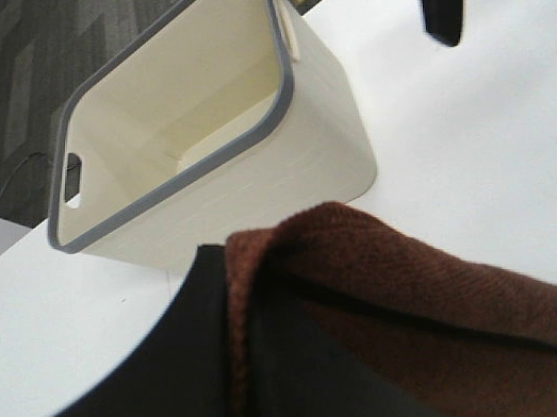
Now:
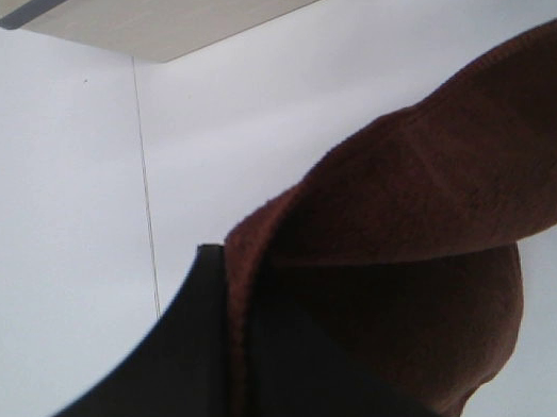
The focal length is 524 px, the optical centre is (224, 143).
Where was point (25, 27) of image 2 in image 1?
[84, 250]
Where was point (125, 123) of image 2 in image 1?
hidden
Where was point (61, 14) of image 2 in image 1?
[115, 237]
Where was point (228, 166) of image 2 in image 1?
hidden
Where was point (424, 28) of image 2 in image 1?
[418, 228]
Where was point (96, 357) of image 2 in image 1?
out of view
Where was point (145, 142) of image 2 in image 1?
hidden
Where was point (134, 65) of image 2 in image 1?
[171, 279]
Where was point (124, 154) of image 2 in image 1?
hidden
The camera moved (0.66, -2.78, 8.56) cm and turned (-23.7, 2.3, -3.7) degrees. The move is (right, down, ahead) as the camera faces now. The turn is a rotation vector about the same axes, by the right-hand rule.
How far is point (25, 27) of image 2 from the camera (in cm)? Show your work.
In image 1: (84, 250)
Lens distortion: small
With the camera's turn undone = (84, 250) rotated by (23.7, -2.3, 3.7) degrees = (60, 20)
Disparity in x = 60 − 25 = 35 px
Pixels from centre = 60 − 224 = -164 px
Depth = (focal length × move right − pixels from centre × move ahead) ÷ disparity = (524 × 0.66 − (-164) × 8.56) ÷ 35 = (345.84 − (-1403.84)) ÷ 35 = 1749.68 ÷ 35 = 50.0 cm
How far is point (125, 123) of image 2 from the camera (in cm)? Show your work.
In image 1: hidden, so can't triangulate
Estimated depth ≈ 66.9 cm
